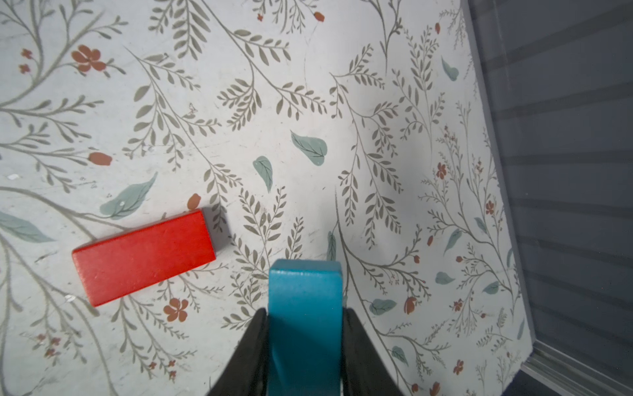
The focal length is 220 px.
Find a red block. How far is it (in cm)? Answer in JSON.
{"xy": [144, 255], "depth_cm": 11.9}
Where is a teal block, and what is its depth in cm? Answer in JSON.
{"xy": [304, 284], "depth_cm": 8.1}
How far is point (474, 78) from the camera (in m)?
0.232
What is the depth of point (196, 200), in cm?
14.0
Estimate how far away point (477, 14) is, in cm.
24.6
